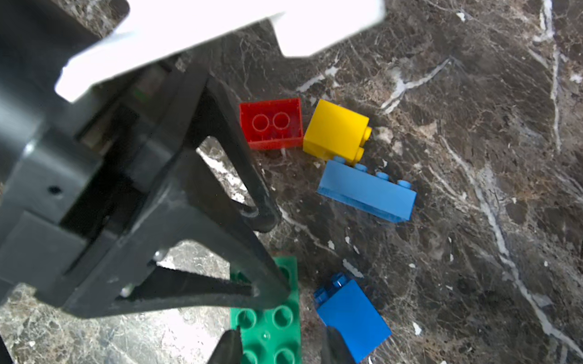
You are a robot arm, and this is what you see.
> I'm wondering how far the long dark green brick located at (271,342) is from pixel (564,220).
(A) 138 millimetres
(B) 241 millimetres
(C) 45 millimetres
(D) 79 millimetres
(B) 241 millimetres
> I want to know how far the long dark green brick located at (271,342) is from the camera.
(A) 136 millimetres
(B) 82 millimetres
(A) 136 millimetres
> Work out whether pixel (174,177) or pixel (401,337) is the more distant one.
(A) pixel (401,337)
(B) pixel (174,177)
(A) pixel (401,337)
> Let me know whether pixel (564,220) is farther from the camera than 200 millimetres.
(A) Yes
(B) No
(A) Yes
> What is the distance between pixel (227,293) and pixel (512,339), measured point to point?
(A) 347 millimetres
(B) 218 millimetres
(B) 218 millimetres
